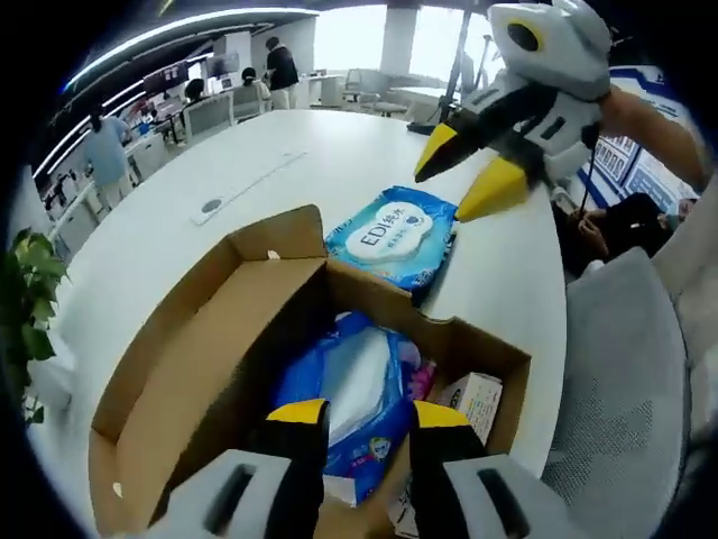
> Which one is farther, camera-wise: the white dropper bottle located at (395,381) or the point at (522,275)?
Not in the image.
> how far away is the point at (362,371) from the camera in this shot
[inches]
Approximately 5.7 in.
